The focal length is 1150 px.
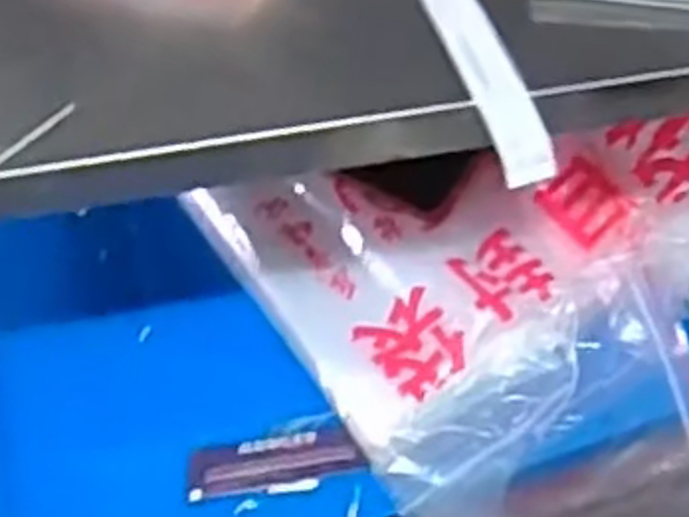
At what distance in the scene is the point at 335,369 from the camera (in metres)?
0.62

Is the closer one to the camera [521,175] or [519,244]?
[521,175]

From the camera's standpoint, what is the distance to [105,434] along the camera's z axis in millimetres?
642

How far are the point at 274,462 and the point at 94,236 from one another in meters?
0.20

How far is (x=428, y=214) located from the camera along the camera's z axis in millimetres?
665

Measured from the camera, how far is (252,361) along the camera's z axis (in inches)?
26.05

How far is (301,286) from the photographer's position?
652 millimetres

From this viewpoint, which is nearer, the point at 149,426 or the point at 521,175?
the point at 521,175

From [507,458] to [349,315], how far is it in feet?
0.39

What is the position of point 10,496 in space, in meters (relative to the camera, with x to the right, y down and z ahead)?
(-0.173, 0.123, 0.618)

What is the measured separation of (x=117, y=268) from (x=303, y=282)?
129mm

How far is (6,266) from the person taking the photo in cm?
69.8

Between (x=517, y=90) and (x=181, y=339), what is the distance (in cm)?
26.8

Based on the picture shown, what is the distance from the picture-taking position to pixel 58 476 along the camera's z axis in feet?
2.05

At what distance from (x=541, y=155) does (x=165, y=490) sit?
275 mm

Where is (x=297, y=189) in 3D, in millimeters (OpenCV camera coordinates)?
(-28, -42, 690)

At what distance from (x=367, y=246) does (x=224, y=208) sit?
0.296 ft

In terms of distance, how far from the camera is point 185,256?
71.6 cm

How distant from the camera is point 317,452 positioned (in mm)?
614

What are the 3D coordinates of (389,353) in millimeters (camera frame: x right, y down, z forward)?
(24, 50, 616)
